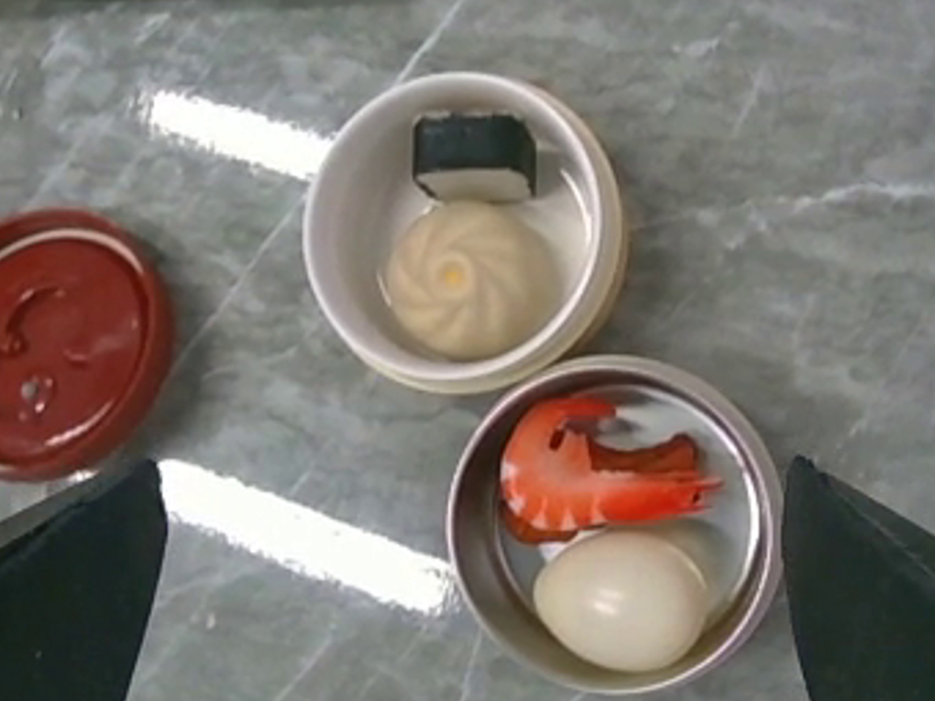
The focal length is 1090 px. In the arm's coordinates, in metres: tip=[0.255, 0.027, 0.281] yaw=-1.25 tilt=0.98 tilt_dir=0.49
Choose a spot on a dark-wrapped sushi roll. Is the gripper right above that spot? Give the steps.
Dark-wrapped sushi roll: pixel (474, 152)
Spot straight below the gripper: (663, 459)
Gap right in the image ≈ -0.062 m
Gap up in the image ≈ 0.107 m
Image right, in the arm's axes = (cos(yaw), sin(yaw)) = (cos(-1.25), sin(-1.25)) = (0.315, -0.949)
Image up, in the arm's axes = (-sin(yaw), cos(yaw)) = (0.949, 0.315)
Move = gap right × image right + gap up × image up = -0.062 × (0.315, -0.949) + 0.107 × (0.949, 0.315) = (0.082, 0.093) m
New position = tip + move = (0.255, 0.027) + (0.082, 0.093) = (0.337, 0.120) m
Distance to move = √(0.082² + 0.093²) = 0.124 m
Lined up (within 0.02 m)? 0.124 ≥ 0.02, so no
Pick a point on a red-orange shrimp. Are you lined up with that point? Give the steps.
Red-orange shrimp: pixel (595, 471)
Spot straight below the gripper: (663, 459)
Gap right in the image ≈ -0.022 m
Gap up in the image ≈ -0.004 m
Image right, in the arm's axes = (cos(yaw), sin(yaw)) = (cos(-1.25), sin(-1.25)) = (0.315, -0.949)
Image up, in the arm's axes = (-sin(yaw), cos(yaw)) = (0.949, 0.315)
Move = gap right × image right + gap up × image up = -0.022 × (0.315, -0.949) + (-0.004) × (0.949, 0.315) = (-0.011, 0.020) m
New position = tip + move = (0.255, 0.027) + (-0.011, 0.020) = (0.244, 0.047) m
Distance to move = √((-0.011)² + 0.020²) = 0.023 m
Lined up (within 0.02 m)? 0.023 ≥ 0.02, so no
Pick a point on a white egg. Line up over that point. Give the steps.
White egg: pixel (620, 600)
Spot straight below the gripper: (663, 459)
Gap right in the image ≈ -0.014 m
Gap up in the image ≈ -0.047 m
Image right, in the arm's axes = (cos(yaw), sin(yaw)) = (cos(-1.25), sin(-1.25)) = (0.315, -0.949)
Image up, in the arm's axes = (-sin(yaw), cos(yaw)) = (0.949, 0.315)
Move = gap right × image right + gap up × image up = -0.014 × (0.315, -0.949) + (-0.047) × (0.949, 0.315) = (-0.049, -0.002) m
New position = tip + move = (0.255, 0.027) + (-0.049, -0.002) = (0.206, 0.025) m
Distance to move = √((-0.049)² + (-0.002)²) = 0.049 m
Lined up before moving (within 0.02 m)? 0.049 ≥ 0.02, so no
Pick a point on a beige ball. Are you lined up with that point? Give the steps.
Beige ball: pixel (466, 273)
Spot straight below the gripper: (663, 459)
Gap right in the image ≈ -0.068 m
Gap up in the image ≈ 0.066 m
Image right, in the arm's axes = (cos(yaw), sin(yaw)) = (cos(-1.25), sin(-1.25)) = (0.315, -0.949)
Image up, in the arm's axes = (-sin(yaw), cos(yaw)) = (0.949, 0.315)
Move = gap right × image right + gap up × image up = -0.068 × (0.315, -0.949) + 0.066 × (0.949, 0.315) = (0.041, 0.085) m
New position = tip + move = (0.255, 0.027) + (0.041, 0.085) = (0.296, 0.112) m
Distance to move = √(0.041² + 0.085²) = 0.094 m
Lined up (within 0.02 m)? 0.094 ≥ 0.02, so no
